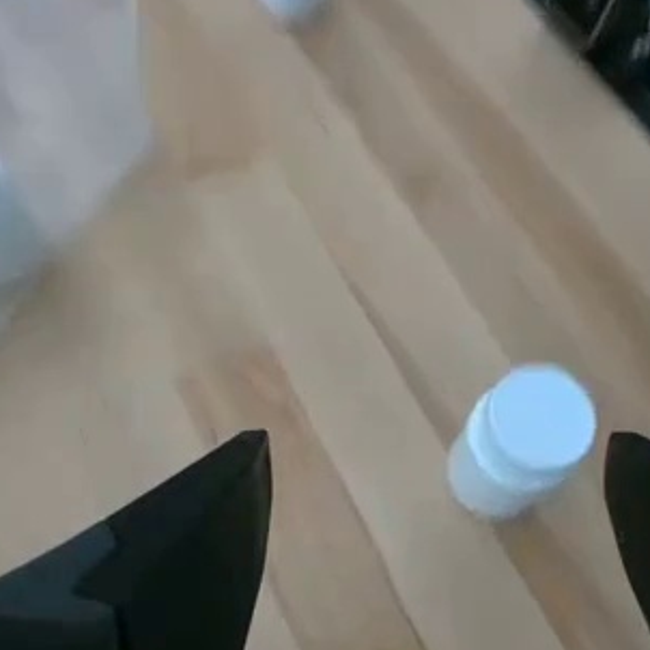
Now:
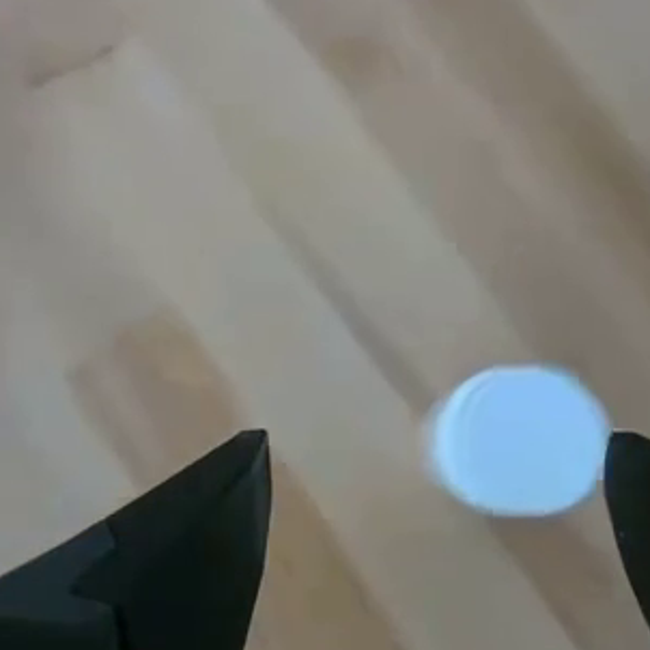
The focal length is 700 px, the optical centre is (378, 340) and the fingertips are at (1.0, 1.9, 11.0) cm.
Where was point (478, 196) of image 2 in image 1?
[508, 292]
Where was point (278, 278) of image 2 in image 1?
[350, 331]
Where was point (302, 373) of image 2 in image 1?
[359, 402]
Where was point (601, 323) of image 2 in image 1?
[599, 395]
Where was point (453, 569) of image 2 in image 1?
[465, 571]
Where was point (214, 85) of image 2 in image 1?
[318, 193]
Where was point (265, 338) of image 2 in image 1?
[334, 373]
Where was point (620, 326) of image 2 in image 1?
[615, 398]
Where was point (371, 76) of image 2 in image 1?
[432, 202]
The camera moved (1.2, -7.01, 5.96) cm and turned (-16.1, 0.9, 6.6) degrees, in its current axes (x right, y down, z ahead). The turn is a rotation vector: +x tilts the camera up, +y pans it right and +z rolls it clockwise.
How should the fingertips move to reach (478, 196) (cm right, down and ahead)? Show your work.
In image 1: (508, 292)
Lens distortion: small
Without the rotation = (508, 292) rotated by (16.1, -0.9, -6.6) degrees = (486, 70)
Disparity in y = 70 - 196 = -126 px
Pixels from centre = 70 - 340 = -270 px
Depth = (focal length × move down - pixels from centre × move ahead) / disparity = (700 × (-7.01) - (-270) × 5.96) / (-126) = (-4907 - (-1609.2)) / (-126) = -3297.8 / (-126) = 26.2 cm
Right of the camera = (x - centre x) × depth / focal length = (478 - 378) × 26.2 / 700 = 3.7 cm
Down from the camera = (y - centre y) × depth / focal length = (196 - 340) × 26.2 / 700 = -5.4 cm
Offset = (right, down, depth) - fingertips = (3.7, -5.4, 26.2) - (1.0, 1.9, 11.0) = (2.7, -7.3, 15.2) cm
Between the fingers? no
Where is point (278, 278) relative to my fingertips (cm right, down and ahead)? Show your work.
In image 1: (350, 331)
Lens distortion: small
Without the rotation = (350, 331) rotated by (16.1, -0.9, -6.6) degrees = (325, 133)
Disparity in y = 133 - 278 = -145 px
Pixels from centre = 133 - 340 = -207 px
Depth = (focal length × move down - pixels from centre × move ahead) / disparity = (700 × (-7.01) - (-207) × 5.96) / (-145) = (-4907 - (-1233.72)) / (-145) = -3673.28 / (-145) = 25.3 cm
Right of the camera = (x - centre x) × depth / focal length = (278 - 378) × 25.3 / 700 = -3.6 cm
Down from the camera = (y - centre y) × depth / focal length = (278 - 340) × 25.3 / 700 = -2.2 cm
Offset = (right, down, depth) - fingertips = (-3.6, -2.2, 25.3) - (1.0, 1.9, 11.0) = (-4.6, -4.1, 14.3) cm
Between the fingers? no
